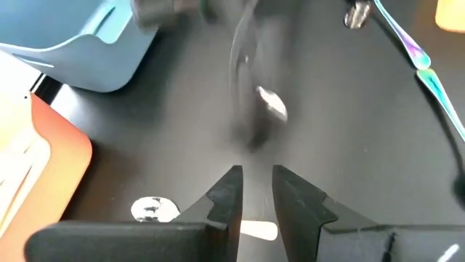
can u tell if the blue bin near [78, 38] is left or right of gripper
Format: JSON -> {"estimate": "left"}
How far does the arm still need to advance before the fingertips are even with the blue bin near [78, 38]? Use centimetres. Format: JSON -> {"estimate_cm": 19.5}
